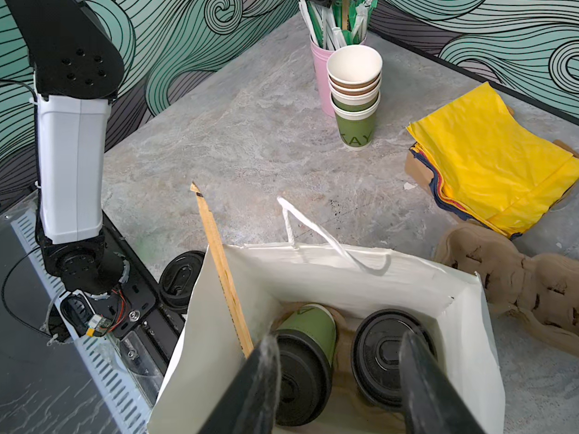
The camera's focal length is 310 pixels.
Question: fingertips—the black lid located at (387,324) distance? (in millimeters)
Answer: approximately 270 mm

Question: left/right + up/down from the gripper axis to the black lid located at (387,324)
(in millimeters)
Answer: right by 58 mm / down by 198 mm

